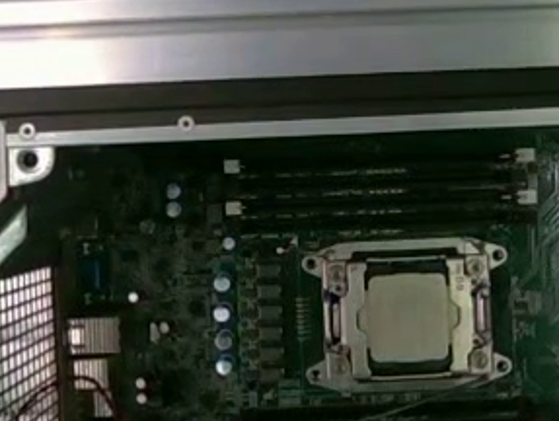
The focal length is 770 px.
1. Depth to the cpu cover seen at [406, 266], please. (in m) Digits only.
0.383
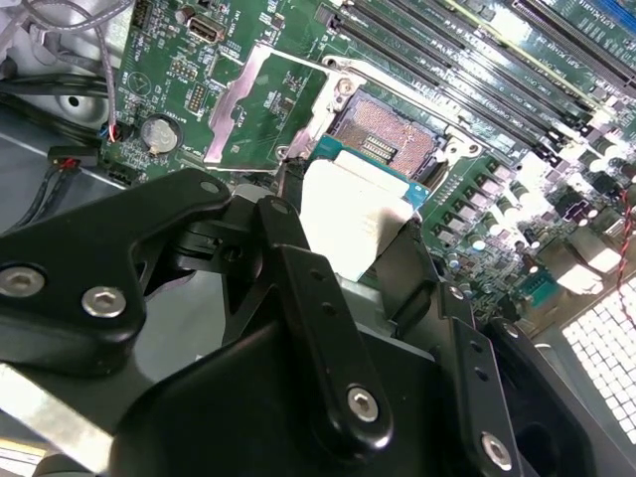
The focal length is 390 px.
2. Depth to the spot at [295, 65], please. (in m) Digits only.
0.202
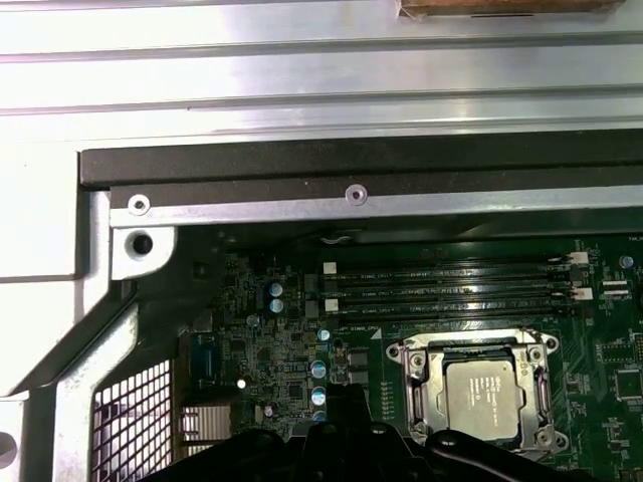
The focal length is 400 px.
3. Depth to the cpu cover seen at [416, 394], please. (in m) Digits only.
0.226
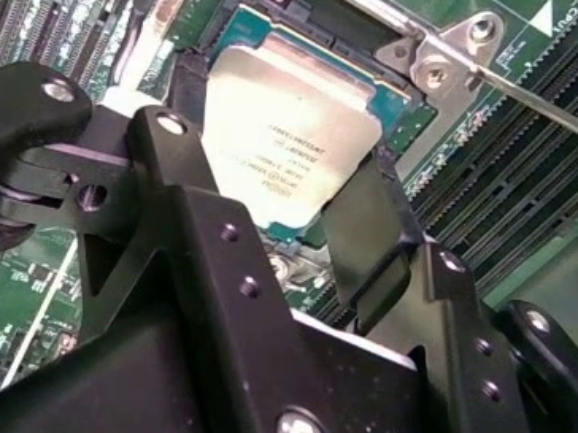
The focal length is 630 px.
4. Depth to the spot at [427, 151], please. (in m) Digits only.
0.161
